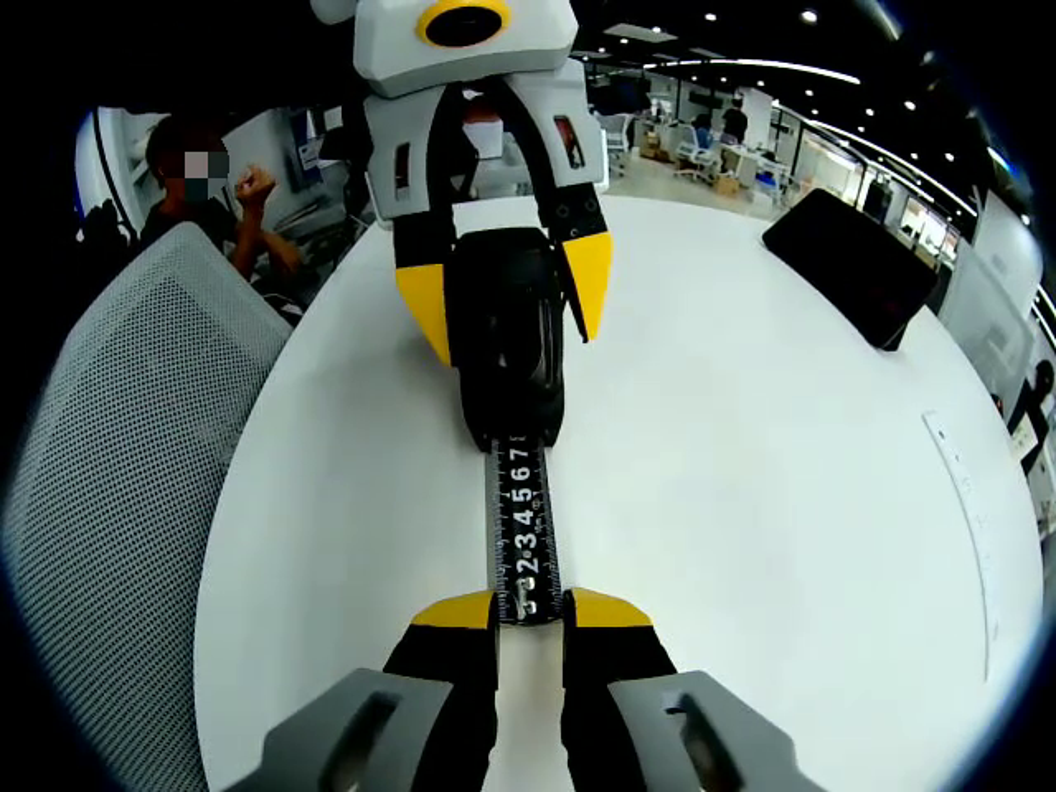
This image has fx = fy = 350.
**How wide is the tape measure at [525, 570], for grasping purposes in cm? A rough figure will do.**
2 cm

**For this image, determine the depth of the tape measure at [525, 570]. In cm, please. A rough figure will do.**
12 cm

